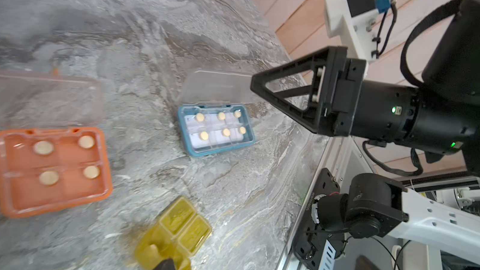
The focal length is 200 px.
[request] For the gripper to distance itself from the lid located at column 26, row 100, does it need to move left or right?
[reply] Right.
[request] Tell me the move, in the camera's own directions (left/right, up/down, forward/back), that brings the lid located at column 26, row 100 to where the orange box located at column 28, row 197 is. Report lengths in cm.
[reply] Right 2.8 cm; down 7.7 cm; back 2.3 cm.
